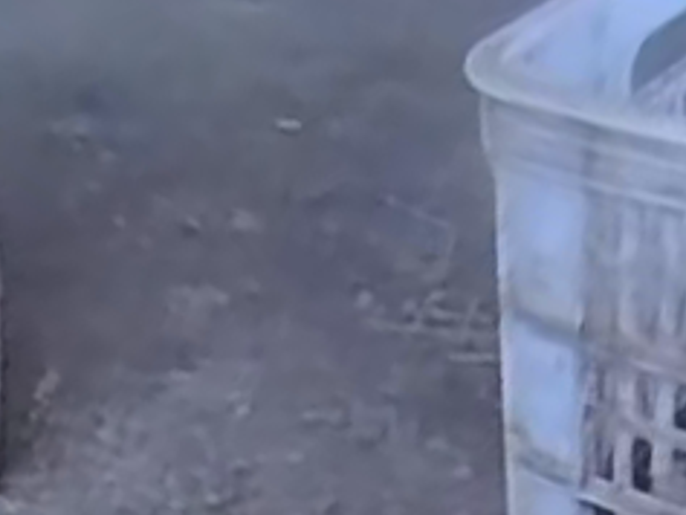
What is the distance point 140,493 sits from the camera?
1.339 meters

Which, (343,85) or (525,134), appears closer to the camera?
(525,134)

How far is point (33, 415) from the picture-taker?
4.650 feet

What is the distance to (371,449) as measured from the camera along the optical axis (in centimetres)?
137.3

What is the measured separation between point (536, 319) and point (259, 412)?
729mm

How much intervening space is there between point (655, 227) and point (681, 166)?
0.113ft

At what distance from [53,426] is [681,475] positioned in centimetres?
80.4

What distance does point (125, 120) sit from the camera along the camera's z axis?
187.5cm

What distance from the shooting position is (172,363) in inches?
58.42

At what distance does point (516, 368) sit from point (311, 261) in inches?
35.32

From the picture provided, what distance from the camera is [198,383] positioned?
1.455 metres

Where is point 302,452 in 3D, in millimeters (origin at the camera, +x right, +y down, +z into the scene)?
(-33, 160, 1383)

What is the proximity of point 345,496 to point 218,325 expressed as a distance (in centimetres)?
26.5

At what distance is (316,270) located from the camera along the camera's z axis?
161.3 cm

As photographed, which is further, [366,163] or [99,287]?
[366,163]

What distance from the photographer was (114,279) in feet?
5.208

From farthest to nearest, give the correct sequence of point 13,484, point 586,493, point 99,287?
point 99,287, point 13,484, point 586,493

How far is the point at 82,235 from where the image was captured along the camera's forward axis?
1637 mm

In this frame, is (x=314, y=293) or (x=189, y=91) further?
(x=189, y=91)

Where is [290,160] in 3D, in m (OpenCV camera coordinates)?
(-0.054, -0.100, 1.748)

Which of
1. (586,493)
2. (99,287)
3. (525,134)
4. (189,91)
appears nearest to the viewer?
(525,134)

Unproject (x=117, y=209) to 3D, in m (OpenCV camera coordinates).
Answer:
(-0.227, -0.048, 1.687)

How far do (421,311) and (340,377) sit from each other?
0.114 m
